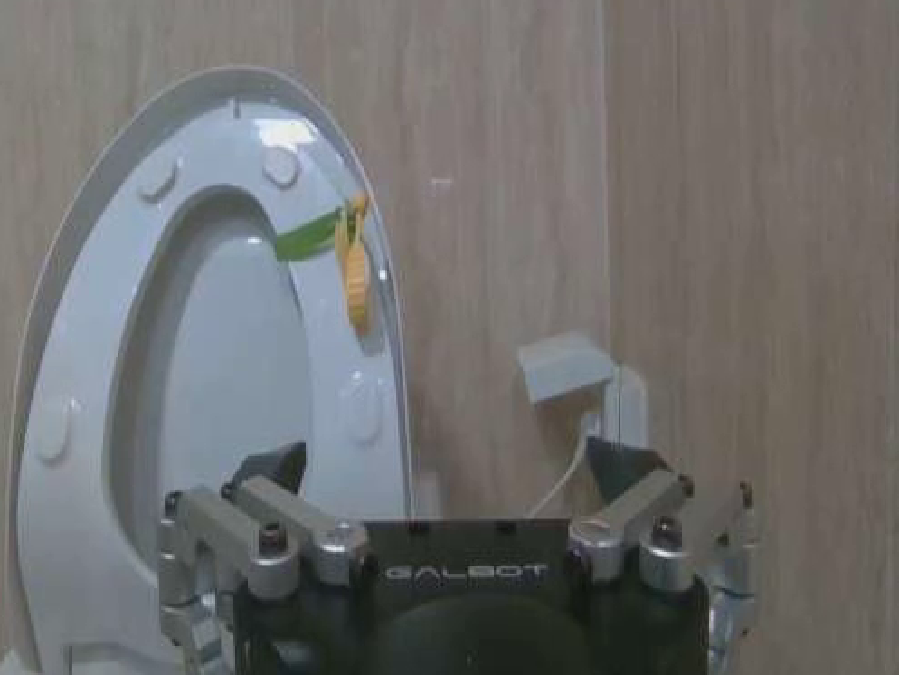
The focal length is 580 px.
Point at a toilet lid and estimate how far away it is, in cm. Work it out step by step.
Position in the image: (187, 351)
Endpoints: (18, 368), (402, 368)
Apparent size = 402 − 18 = 384 px
True size ≈ 38.2 cm
Distance from the camera = focal length × true size ÷ apparent size = 580 × 38.2 ÷ 384 = 57.7 cm
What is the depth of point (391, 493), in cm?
52.6
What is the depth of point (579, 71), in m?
0.885
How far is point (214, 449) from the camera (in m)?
0.612
